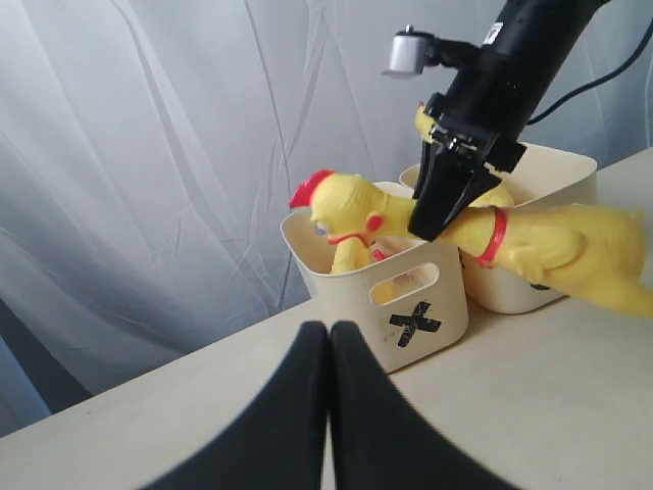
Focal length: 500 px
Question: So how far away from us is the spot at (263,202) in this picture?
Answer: Approx. 86.1 centimetres.

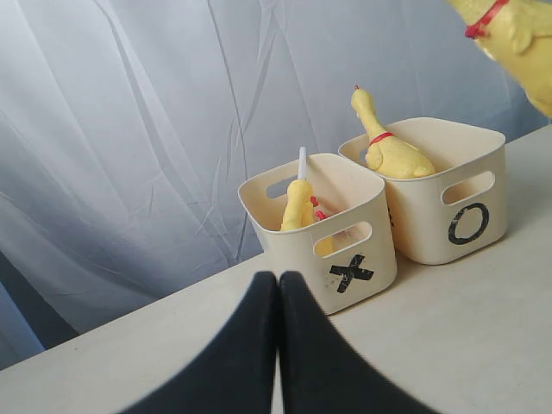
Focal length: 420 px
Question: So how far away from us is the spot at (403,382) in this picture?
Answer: Approx. 44.9 centimetres.

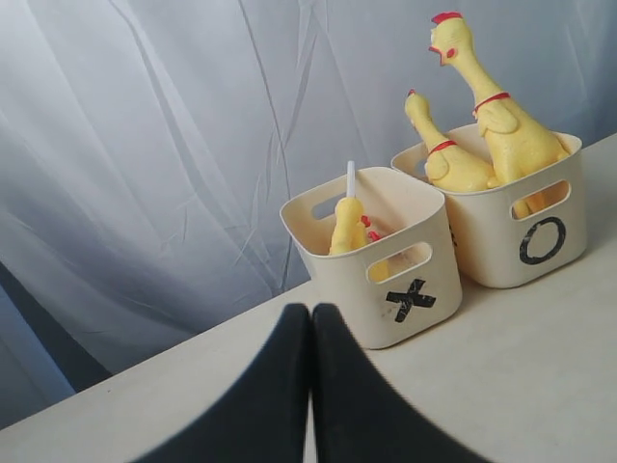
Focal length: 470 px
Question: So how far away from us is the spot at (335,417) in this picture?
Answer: Approx. 7.0 centimetres.

